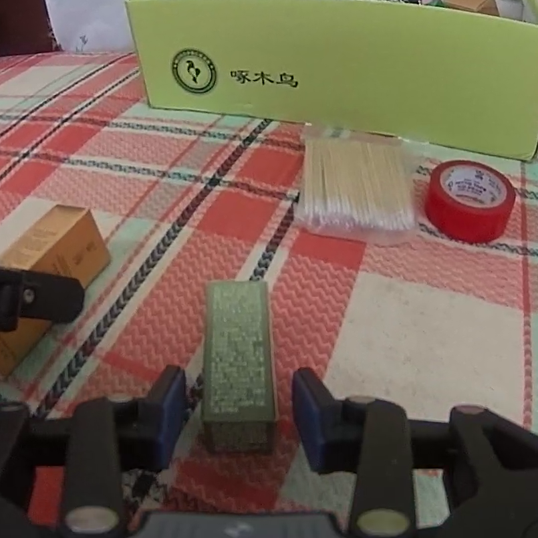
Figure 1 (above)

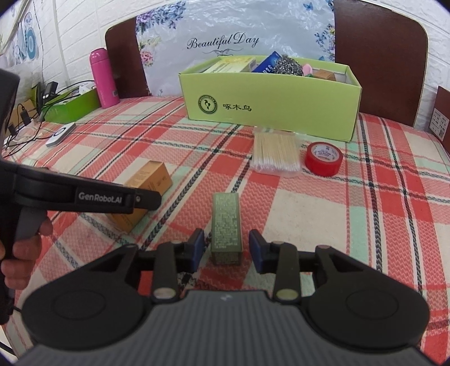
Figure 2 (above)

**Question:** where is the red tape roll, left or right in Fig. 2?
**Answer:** right

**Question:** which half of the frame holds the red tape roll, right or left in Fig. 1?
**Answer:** right

